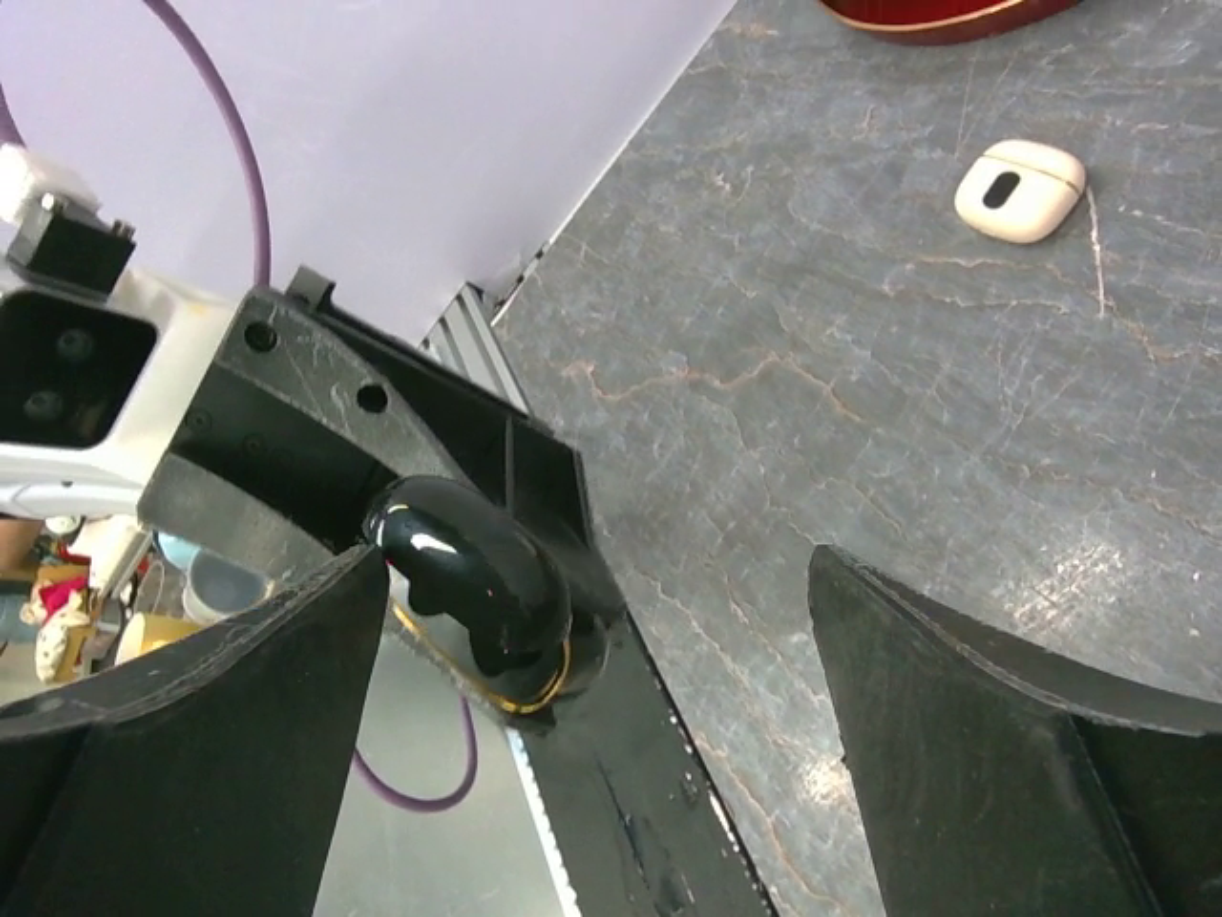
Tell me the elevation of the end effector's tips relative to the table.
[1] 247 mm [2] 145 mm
1
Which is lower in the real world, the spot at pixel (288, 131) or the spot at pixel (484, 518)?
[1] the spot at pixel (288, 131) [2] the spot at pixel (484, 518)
1
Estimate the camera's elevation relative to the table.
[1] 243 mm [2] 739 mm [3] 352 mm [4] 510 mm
3
